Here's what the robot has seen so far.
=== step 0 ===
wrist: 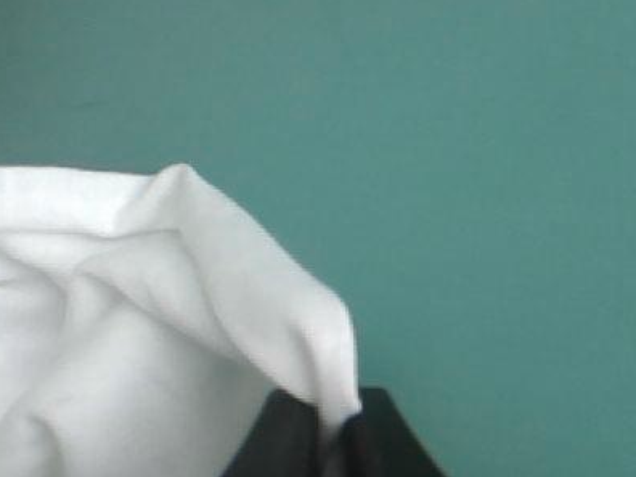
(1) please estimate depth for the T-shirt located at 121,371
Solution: It's roughly 14.7 cm from the lens.
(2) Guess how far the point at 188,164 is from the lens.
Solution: I'd estimate 16.8 cm.
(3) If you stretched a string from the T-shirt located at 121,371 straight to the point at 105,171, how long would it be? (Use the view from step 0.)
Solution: ~4.3 cm
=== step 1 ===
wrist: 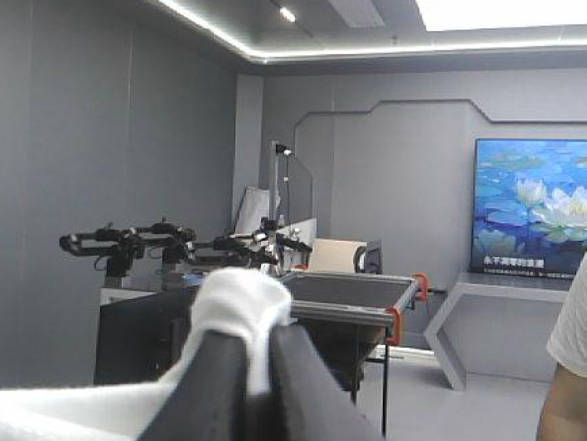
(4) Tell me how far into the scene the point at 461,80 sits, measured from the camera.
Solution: The point at 461,80 sits about 572.0 cm away.
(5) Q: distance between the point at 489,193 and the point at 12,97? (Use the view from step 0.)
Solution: roughly 10.5 cm
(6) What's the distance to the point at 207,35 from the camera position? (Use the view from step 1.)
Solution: Close to 471.5 cm.
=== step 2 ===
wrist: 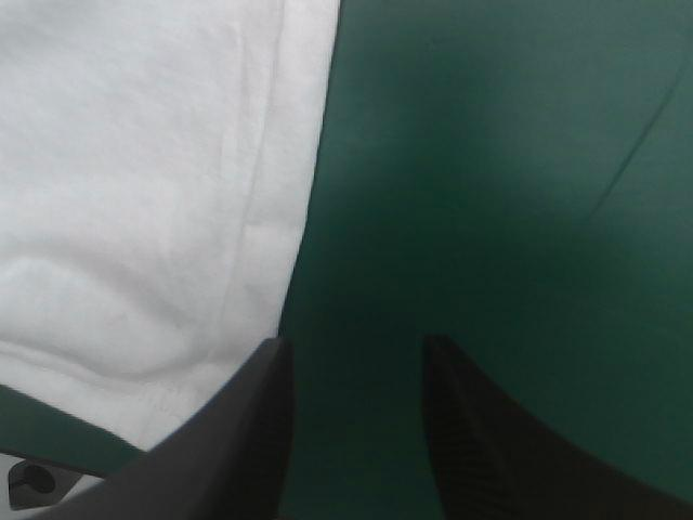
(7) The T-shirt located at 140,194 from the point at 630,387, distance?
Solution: 13.7 cm or so.
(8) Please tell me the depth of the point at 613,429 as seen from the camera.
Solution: 14.3 cm.
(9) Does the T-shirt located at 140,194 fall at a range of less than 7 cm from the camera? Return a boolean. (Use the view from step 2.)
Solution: False
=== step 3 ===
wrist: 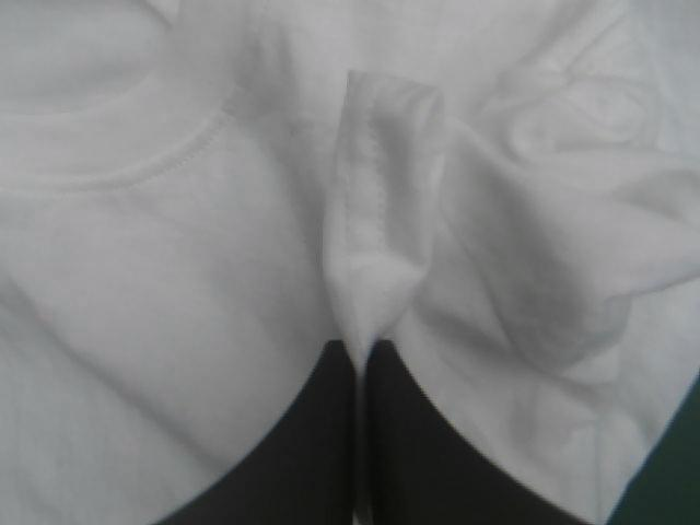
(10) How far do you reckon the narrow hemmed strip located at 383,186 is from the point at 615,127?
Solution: The distance is about 5.9 cm.
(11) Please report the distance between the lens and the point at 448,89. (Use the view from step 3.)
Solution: Roughly 14.3 cm from the viewpoint.
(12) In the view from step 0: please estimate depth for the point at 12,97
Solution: I'd say 16.1 cm.
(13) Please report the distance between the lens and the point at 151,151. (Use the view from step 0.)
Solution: Around 16.6 cm.
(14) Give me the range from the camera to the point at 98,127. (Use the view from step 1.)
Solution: Roughly 410.4 cm from the viewpoint.
